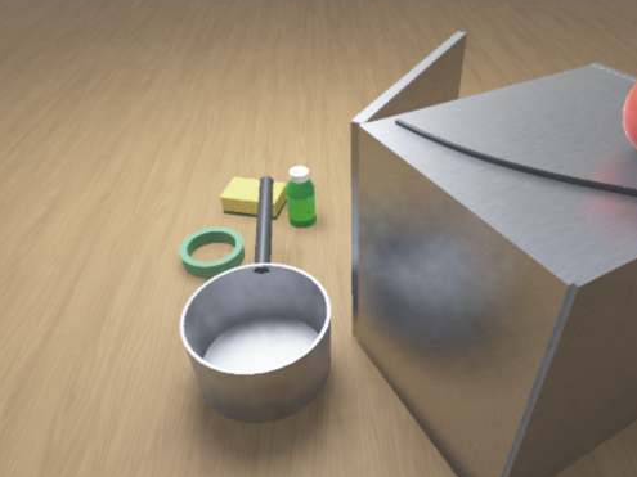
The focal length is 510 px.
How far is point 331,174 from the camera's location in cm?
100.7

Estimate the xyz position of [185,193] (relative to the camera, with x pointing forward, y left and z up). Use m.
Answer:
(0.974, 0.247, 0.084)

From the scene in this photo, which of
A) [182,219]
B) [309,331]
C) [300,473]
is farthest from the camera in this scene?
[182,219]

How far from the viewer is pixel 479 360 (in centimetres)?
41.9

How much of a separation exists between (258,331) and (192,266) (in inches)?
6.26

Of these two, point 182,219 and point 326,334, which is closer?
point 326,334

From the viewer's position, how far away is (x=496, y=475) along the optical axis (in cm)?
45.4

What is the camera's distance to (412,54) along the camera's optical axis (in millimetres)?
1525

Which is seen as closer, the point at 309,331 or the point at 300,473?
the point at 300,473

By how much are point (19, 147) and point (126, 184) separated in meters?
0.321

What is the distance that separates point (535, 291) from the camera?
0.330 metres

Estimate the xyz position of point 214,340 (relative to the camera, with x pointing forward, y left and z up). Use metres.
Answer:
(0.684, 0.136, -0.133)

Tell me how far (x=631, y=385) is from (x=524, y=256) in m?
0.253

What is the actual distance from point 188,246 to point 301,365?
34.6cm

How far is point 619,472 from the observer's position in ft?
1.709

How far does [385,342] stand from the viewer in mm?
589

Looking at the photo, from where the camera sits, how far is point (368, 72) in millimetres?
1422

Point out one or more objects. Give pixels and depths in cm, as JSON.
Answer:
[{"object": "pot", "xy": [259, 333], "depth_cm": 69.0}, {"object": "sponge", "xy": [247, 198], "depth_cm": 88.4}, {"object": "bottle", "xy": [300, 198], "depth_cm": 83.6}]
